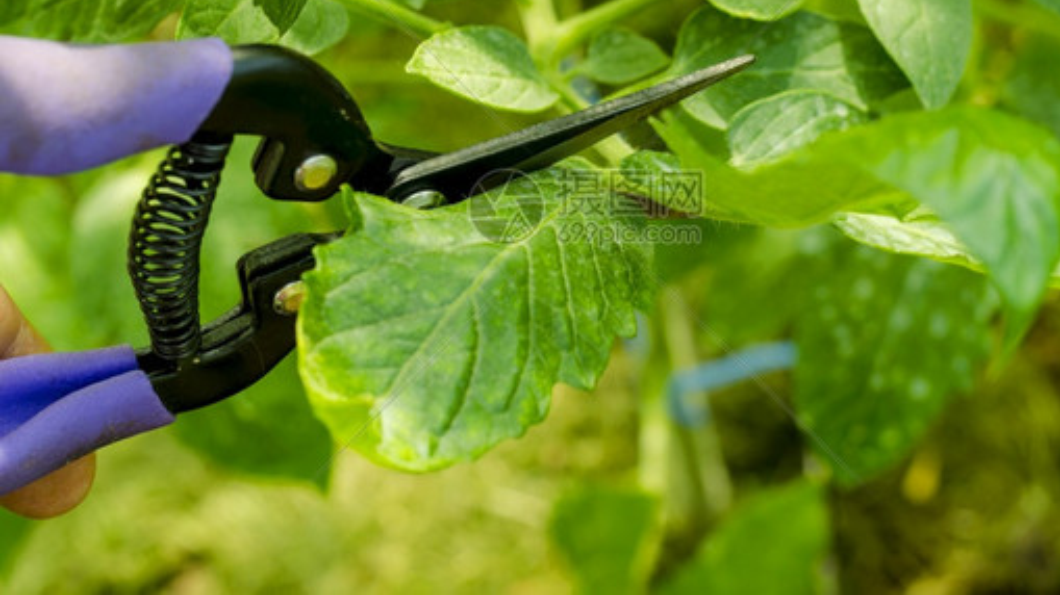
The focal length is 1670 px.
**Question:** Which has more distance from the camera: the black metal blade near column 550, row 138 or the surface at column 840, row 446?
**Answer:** Probably the surface at column 840, row 446.

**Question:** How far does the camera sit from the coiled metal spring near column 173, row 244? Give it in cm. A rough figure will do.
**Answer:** Approximately 23 cm.

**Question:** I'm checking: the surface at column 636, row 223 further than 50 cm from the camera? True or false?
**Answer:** false

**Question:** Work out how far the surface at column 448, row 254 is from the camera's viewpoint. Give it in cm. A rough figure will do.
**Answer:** About 23 cm.

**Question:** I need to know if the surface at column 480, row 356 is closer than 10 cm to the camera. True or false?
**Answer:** false

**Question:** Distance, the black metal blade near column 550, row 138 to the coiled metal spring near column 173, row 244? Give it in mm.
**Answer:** It's about 55 mm.

